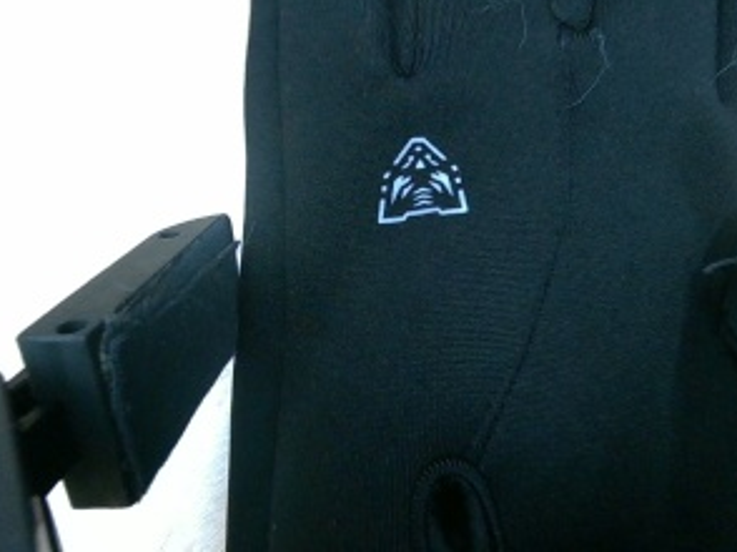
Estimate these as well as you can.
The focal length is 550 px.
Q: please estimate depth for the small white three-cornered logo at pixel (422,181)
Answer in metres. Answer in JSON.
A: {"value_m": 0.097}
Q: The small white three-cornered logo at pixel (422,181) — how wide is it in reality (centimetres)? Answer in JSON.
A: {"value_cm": 1.3}
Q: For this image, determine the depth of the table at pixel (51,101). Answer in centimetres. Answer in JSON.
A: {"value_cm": 11.8}
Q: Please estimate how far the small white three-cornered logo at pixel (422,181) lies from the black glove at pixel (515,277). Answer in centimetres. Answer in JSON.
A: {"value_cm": 2.3}
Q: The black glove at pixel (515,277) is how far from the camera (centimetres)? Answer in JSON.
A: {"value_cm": 9.2}
